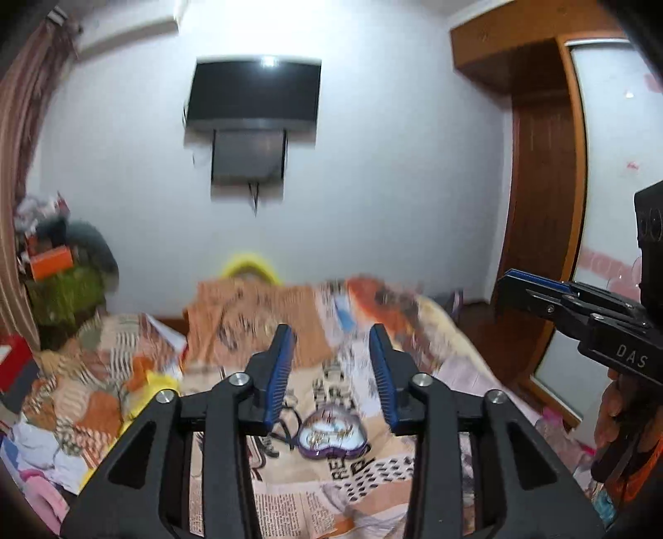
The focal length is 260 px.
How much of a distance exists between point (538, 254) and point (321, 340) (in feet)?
6.16

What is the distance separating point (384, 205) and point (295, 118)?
0.78 metres

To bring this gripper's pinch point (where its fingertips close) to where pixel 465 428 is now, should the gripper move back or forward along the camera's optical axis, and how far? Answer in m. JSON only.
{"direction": "back", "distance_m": 0.067}

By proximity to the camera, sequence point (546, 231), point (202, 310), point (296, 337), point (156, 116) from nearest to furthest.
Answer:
point (202, 310), point (296, 337), point (156, 116), point (546, 231)

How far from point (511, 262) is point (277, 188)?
1.96 meters

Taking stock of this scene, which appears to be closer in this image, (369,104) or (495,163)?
(369,104)

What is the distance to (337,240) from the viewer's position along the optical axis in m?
1.57

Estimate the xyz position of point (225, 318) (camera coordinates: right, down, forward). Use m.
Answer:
(-0.276, 0.132, 0.607)

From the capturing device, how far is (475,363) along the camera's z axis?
0.60 meters

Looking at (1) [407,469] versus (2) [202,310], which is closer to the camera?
(1) [407,469]

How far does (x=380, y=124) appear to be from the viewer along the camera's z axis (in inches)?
55.67

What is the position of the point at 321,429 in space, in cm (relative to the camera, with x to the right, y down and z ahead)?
(-1.7, 25.1, 33.7)

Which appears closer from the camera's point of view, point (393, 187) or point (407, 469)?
point (407, 469)

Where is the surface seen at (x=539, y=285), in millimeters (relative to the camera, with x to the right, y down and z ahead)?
(119, 10, 110)

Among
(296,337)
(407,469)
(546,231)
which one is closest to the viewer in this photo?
(407,469)

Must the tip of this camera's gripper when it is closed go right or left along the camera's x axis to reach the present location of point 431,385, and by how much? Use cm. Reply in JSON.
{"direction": "right", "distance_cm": 3.3}

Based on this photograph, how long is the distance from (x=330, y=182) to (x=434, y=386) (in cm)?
147.9

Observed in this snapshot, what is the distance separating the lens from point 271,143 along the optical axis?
1223 millimetres

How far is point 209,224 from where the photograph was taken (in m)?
1.32

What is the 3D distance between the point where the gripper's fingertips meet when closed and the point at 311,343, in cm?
59.2

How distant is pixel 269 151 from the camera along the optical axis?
1.23 metres

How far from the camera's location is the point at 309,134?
132.6 cm

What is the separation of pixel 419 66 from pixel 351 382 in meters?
1.98

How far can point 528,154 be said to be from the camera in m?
1.50

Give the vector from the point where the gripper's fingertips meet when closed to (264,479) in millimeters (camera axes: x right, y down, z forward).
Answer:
(-92, 255, 118)

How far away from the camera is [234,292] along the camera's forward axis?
0.70 meters

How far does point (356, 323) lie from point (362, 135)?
1159 millimetres
